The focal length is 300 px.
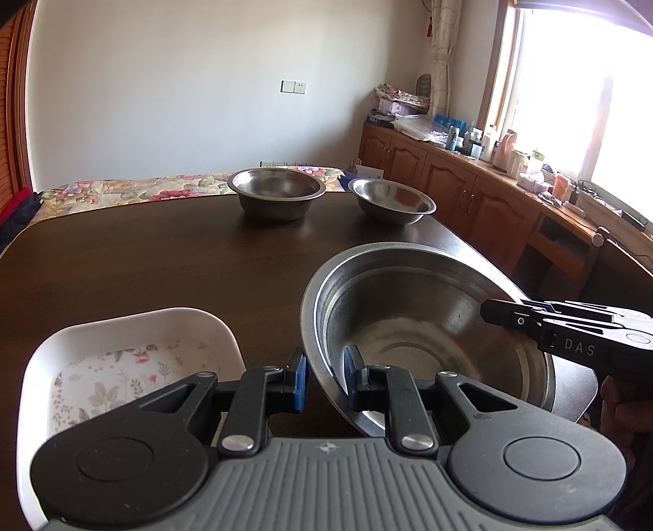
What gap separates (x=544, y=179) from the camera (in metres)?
1.17

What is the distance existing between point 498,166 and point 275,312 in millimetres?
1576

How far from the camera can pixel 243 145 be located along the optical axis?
1.82m

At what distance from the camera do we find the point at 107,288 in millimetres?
228

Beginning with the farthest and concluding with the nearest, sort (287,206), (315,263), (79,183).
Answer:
(79,183), (287,206), (315,263)

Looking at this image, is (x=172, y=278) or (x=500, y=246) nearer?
(x=172, y=278)

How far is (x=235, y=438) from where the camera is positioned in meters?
0.06

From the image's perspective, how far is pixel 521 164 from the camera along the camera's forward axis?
47.15 inches

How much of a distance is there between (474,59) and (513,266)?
1394 mm

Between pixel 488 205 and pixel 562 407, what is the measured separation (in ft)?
4.05

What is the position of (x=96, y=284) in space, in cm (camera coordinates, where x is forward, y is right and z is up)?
(23.0, -22.6, 0.2)

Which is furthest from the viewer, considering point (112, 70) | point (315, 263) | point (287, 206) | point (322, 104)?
point (322, 104)

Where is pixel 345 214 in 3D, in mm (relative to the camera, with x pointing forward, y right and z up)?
(425, 20, 101)

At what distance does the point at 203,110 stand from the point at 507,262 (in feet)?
6.23

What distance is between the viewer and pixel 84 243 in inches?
10.85

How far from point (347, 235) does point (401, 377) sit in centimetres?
29.4

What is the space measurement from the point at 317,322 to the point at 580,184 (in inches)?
64.40

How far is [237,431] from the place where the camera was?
6.3 centimetres

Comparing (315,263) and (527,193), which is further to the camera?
(527,193)

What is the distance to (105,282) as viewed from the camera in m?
0.23

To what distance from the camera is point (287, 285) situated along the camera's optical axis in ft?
0.91

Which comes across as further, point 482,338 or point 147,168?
point 147,168

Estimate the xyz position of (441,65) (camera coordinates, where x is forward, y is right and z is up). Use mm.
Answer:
(1538, 725, 1458)
